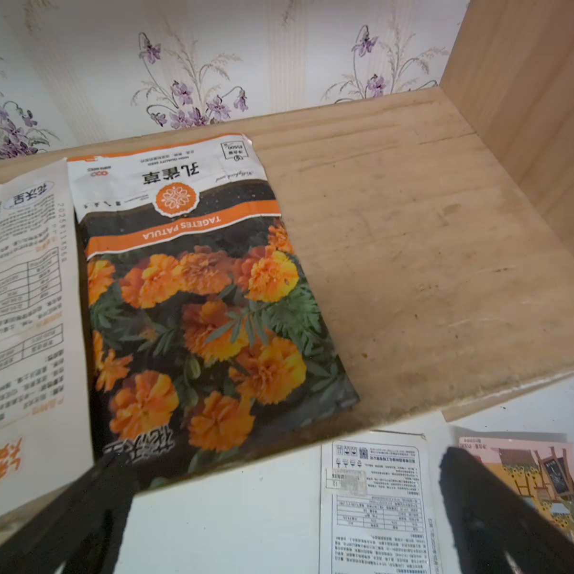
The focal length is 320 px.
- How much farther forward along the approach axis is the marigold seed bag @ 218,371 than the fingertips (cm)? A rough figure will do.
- approximately 4 cm
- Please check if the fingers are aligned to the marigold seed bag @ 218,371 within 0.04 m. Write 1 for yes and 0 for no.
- 1
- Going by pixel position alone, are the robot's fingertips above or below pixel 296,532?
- above
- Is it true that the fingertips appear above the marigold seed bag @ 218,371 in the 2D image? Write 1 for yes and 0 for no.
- 0
